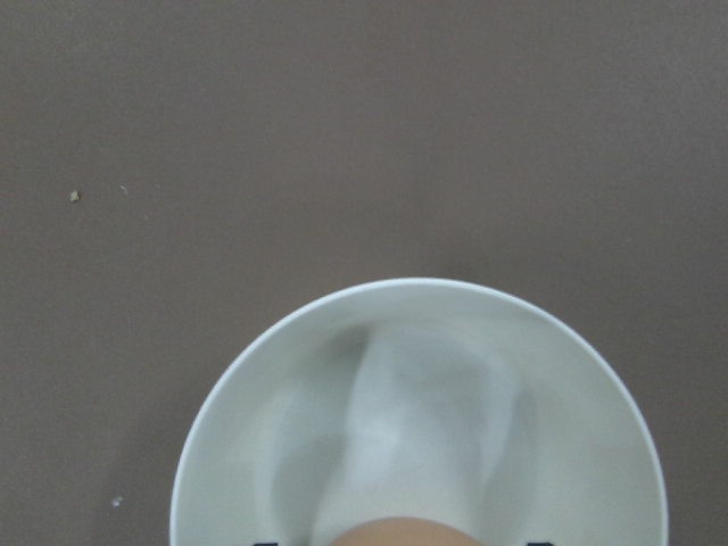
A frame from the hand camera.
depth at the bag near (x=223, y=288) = not in view
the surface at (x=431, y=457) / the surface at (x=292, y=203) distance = 9.6 centimetres
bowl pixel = (x=284, y=388)
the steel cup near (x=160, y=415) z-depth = steel cup not found
